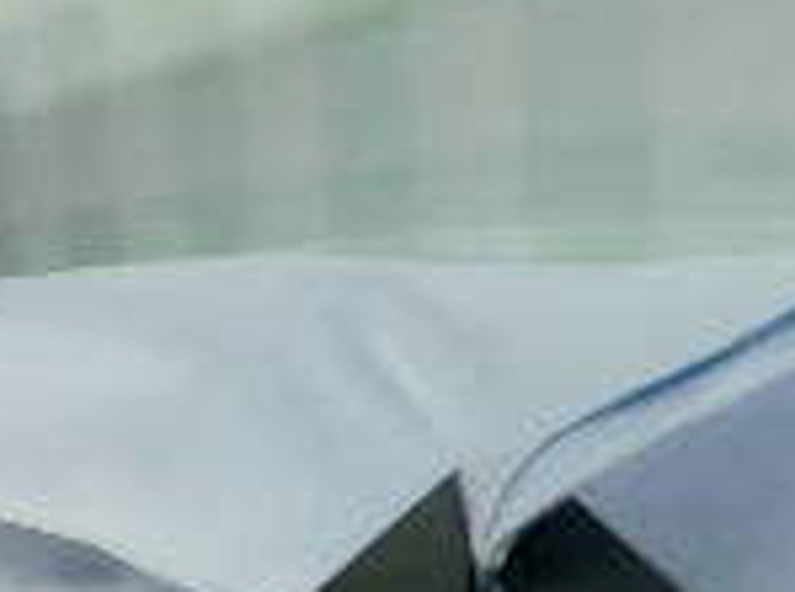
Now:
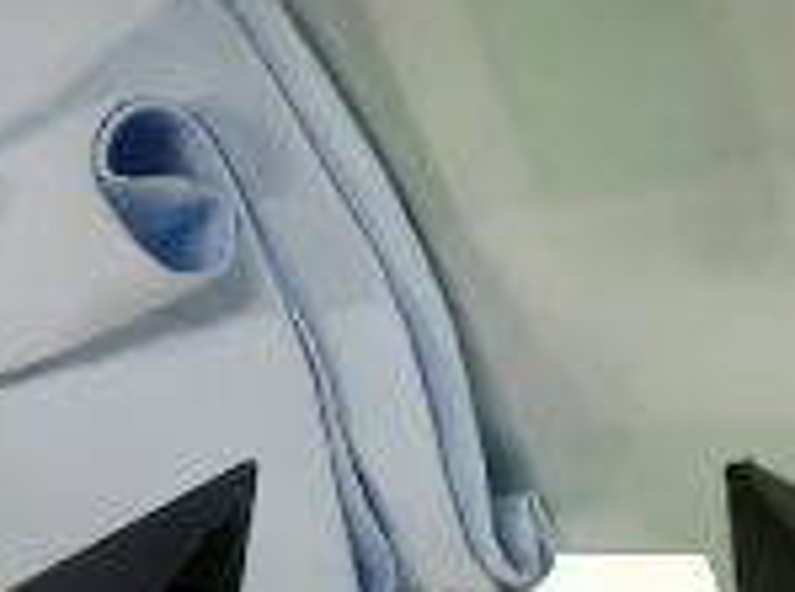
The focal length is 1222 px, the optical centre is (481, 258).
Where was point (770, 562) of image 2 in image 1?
on the gripper
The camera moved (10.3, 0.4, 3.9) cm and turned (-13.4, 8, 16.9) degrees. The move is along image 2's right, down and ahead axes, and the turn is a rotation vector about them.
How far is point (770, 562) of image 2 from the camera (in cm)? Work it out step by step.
Same point in image 1: it moves with the camera, so can't triangulate
Estimated depth: about 17.5 cm
